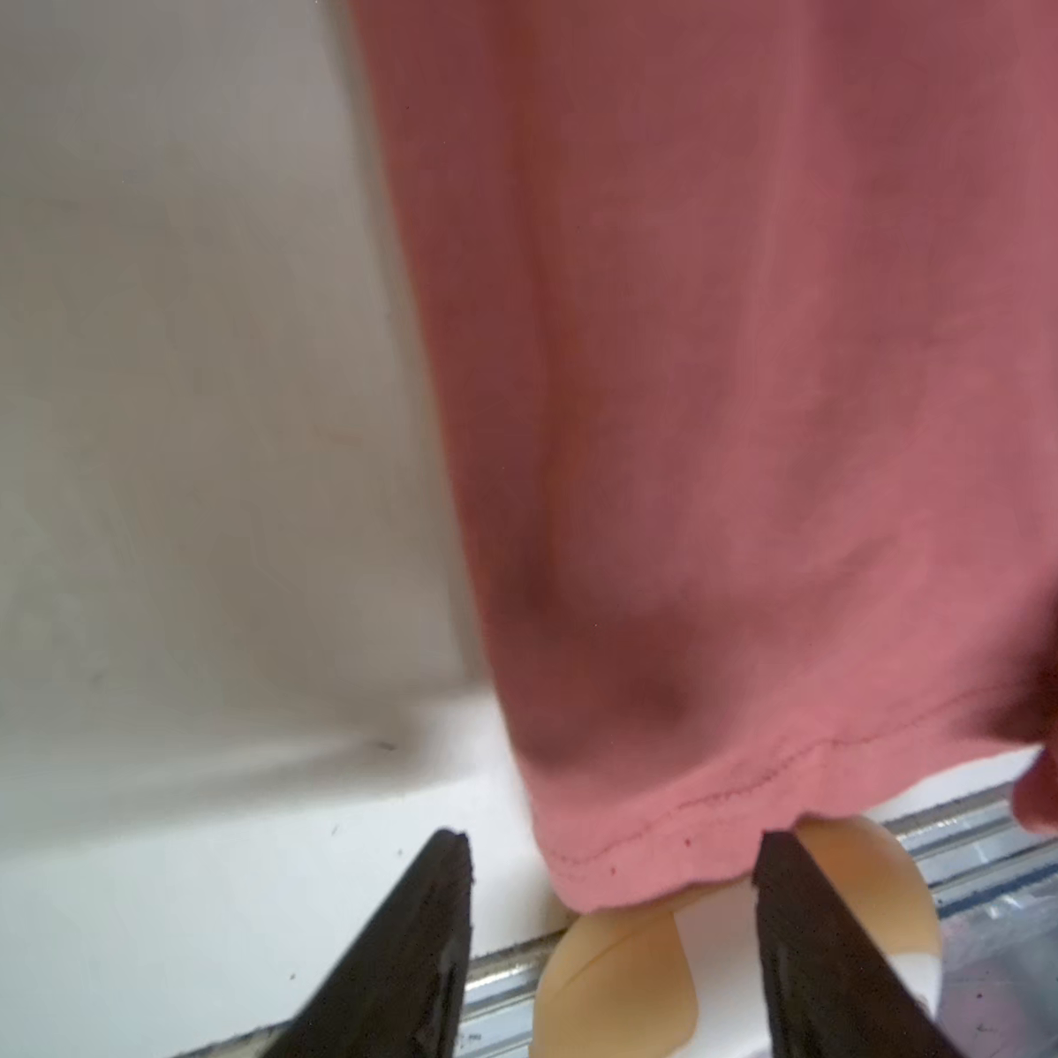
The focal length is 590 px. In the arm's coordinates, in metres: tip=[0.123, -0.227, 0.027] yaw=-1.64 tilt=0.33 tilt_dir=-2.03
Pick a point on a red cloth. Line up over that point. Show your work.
Red cloth: at (808, 252)
Where the gripper would land: (594, 817)
Error right in the image ~ 0.026 m
Error up in the image ~ 0.083 m
Image right, in the arm's axes = (cos(yaw), sin(yaw)) = (cos(-1.64), sin(-1.64)) = (-0.069, -0.998)
Image up, in the arm's axes = (-sin(yaw), cos(yaw)) = (0.998, -0.069)
Move = error right * image right + error up * image up = 0.026 * (-0.069, -0.998) + 0.083 * (0.998, -0.069) = (0.081, -0.032) m
Target = tip + move = (0.123, -0.227) + (0.081, -0.032) = (0.204, -0.259) m
Distance to move = sqrt(0.081**2 + (-0.032)**2) = 0.087 m
Lined up already (within 0.02 m)? 0.087 >= 0.02, so no
